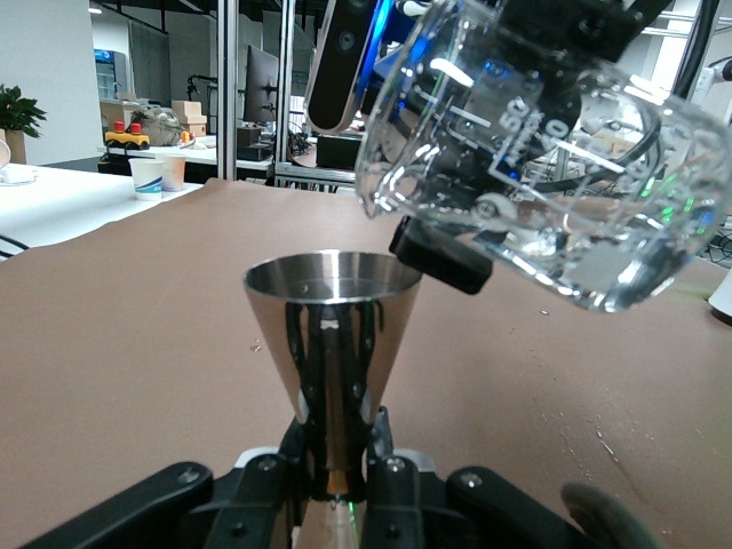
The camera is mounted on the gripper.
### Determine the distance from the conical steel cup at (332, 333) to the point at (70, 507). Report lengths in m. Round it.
Looks like 0.23 meters.

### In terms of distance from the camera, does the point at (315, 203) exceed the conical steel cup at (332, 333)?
yes

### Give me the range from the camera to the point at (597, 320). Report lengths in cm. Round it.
Its depth is about 57 centimeters.

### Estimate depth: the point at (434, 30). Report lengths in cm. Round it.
It's about 11 centimeters away.

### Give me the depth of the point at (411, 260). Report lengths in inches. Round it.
The point at (411, 260) sits about 5 inches away.

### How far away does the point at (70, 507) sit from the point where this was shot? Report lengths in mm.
Maybe 236 millimeters.

